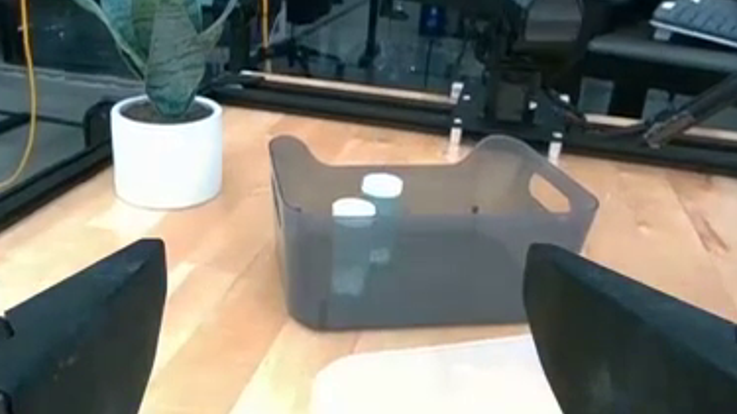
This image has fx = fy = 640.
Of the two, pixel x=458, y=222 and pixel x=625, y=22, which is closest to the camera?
pixel x=458, y=222
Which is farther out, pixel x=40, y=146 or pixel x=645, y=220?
pixel x=40, y=146
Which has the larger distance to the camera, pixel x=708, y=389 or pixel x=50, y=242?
pixel x=50, y=242
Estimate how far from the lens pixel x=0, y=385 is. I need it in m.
0.058
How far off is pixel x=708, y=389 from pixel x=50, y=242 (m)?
0.481
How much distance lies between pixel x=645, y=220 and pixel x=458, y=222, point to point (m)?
0.285
